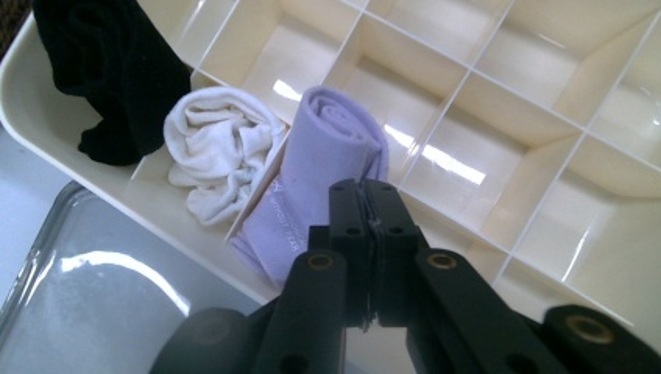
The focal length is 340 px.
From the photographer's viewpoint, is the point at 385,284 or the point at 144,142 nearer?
the point at 385,284

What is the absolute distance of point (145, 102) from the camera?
147 millimetres

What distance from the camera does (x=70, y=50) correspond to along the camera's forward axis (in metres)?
0.144

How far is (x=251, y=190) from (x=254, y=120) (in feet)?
0.112

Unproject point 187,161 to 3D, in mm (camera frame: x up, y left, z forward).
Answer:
(12, 69, 165)

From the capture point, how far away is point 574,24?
179 millimetres

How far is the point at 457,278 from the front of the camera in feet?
0.209

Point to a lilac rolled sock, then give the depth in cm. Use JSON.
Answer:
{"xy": [328, 164], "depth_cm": 11.9}

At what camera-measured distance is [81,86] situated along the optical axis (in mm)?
141

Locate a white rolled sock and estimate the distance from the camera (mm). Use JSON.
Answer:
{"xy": [212, 151], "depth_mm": 169}

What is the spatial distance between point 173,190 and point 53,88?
7.2 cm

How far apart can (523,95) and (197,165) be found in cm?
15.5

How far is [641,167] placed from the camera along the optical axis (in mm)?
149

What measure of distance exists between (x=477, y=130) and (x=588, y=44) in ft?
0.241

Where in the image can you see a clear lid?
(95,298)

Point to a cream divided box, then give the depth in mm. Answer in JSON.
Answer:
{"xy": [470, 156], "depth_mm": 198}

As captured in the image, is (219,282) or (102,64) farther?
(219,282)

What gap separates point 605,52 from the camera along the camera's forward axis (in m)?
0.175

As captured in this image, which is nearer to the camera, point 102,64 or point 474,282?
point 474,282

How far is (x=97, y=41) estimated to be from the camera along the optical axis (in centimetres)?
14.5

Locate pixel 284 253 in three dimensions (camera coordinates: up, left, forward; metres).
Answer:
(-0.026, 0.018, 0.134)
